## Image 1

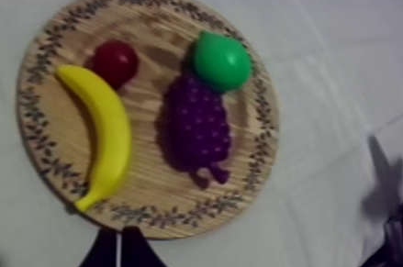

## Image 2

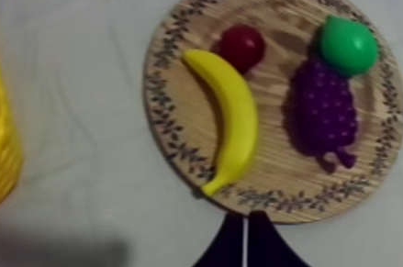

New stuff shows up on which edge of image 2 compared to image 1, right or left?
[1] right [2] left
2
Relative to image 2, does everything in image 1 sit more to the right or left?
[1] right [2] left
2
